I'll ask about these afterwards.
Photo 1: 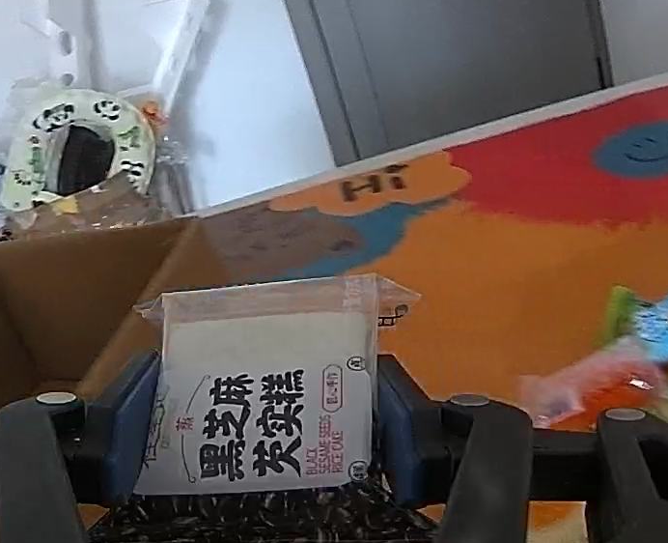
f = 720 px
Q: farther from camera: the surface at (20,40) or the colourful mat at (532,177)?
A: The surface at (20,40).
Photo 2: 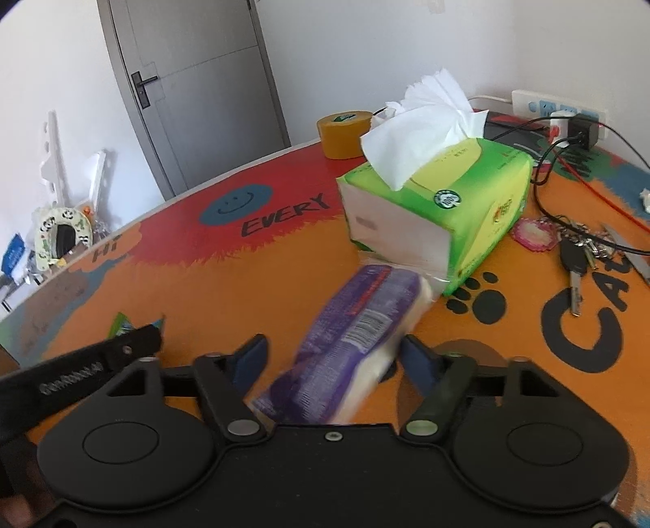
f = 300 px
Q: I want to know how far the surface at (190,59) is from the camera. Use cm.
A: 128.3 centimetres.
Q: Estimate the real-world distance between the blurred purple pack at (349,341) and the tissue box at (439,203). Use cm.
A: 9.1 centimetres.
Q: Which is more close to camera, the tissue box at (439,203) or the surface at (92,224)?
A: The tissue box at (439,203).
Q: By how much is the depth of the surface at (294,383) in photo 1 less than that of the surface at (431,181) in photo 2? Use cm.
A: 4.5 centimetres.
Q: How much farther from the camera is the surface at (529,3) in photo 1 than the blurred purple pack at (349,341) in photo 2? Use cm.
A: 179.3 centimetres.
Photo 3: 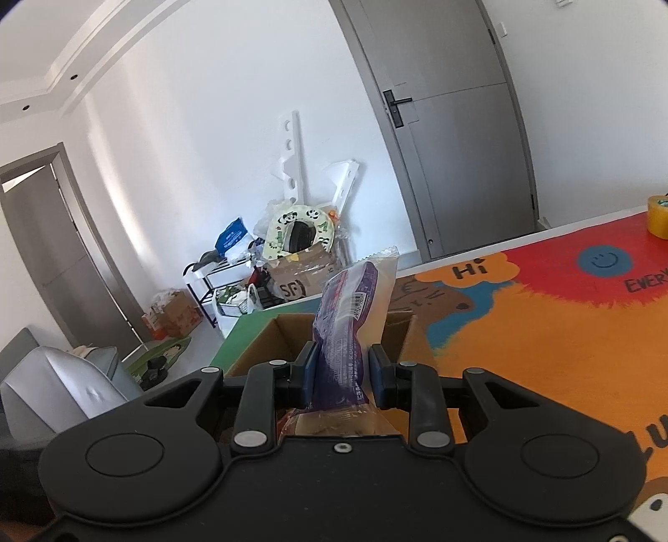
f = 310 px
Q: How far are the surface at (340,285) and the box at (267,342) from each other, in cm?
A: 19.3 centimetres.
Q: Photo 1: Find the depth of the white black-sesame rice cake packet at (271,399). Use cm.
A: 12.4 centimetres.
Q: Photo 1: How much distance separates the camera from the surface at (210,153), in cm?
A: 205.5 centimetres.
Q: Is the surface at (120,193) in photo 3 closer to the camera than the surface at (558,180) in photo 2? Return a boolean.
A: False
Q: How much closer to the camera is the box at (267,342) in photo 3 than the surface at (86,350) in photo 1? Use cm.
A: 9.5 centimetres.
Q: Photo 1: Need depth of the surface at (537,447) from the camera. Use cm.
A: 9.5 centimetres.
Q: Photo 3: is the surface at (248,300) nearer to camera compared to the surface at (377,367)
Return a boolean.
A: False
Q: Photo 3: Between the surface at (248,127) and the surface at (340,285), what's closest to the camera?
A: The surface at (340,285).
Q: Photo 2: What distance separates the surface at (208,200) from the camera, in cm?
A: 38.4 centimetres.
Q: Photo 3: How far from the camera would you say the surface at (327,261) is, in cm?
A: 176.0 centimetres.
